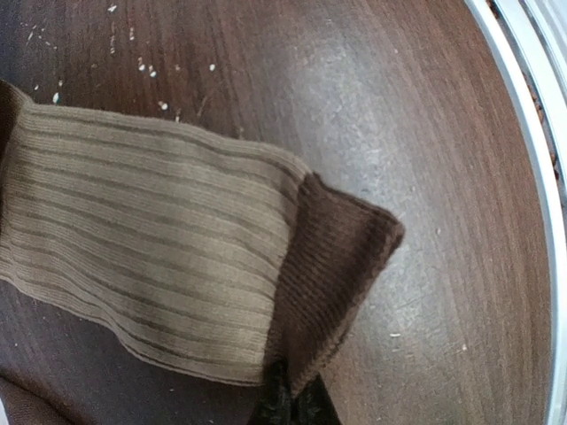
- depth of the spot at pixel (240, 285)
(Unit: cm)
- 9.2 centimeters
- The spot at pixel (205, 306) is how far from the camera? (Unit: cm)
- 9.1 centimeters
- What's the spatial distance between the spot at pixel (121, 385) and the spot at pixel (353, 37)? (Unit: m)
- 0.160 meters
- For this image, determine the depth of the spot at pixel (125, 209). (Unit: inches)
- 3.5 inches
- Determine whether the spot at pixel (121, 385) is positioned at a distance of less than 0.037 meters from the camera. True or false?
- False
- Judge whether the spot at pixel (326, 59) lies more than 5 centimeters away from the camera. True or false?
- True
